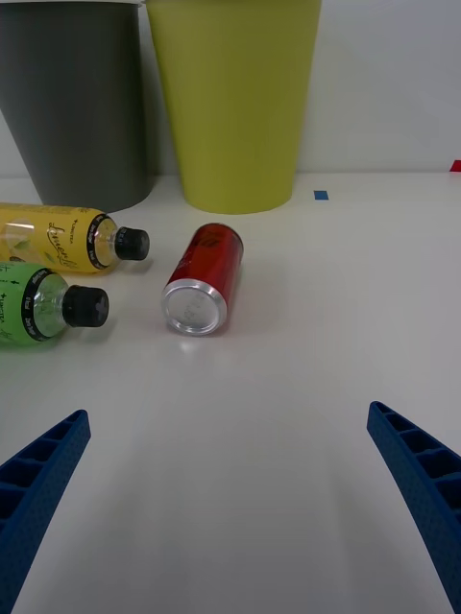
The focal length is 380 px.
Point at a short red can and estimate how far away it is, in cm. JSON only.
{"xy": [204, 278], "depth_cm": 27.6}
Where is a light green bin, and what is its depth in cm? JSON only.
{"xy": [234, 101], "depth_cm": 40.8}
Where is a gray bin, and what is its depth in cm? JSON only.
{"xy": [77, 101], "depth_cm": 42.4}
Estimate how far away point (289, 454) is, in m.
0.217
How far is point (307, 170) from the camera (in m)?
0.628
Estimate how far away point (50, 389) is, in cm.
26.1
